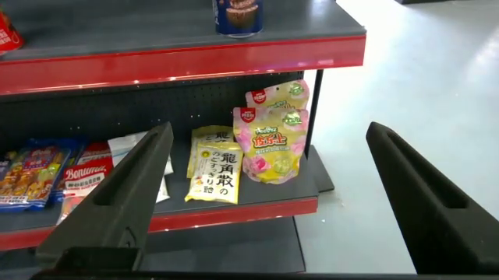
Prompt: width of the yellow bag at pixel (216, 165) (cm)? Answer in JSON.
Response: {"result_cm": 12.1}

Prompt: How far is the pink-green bag at pixel (275, 136) from me, looking through this camera (cm)? Answer in JSON.
Response: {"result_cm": 60.0}

